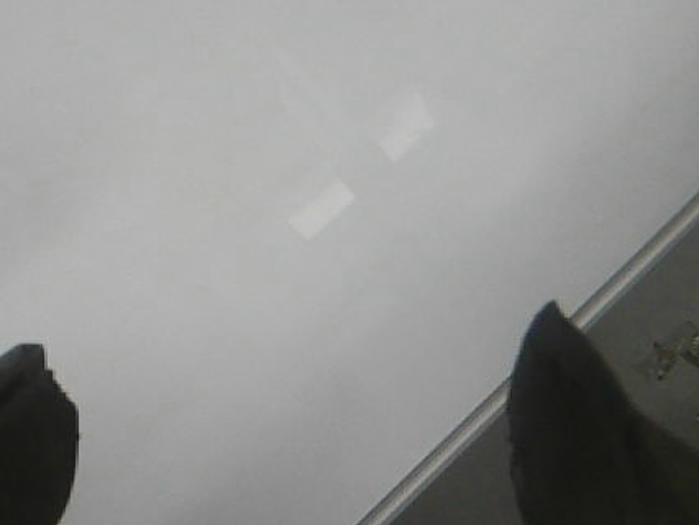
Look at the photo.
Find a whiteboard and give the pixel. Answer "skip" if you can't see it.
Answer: [176, 110]
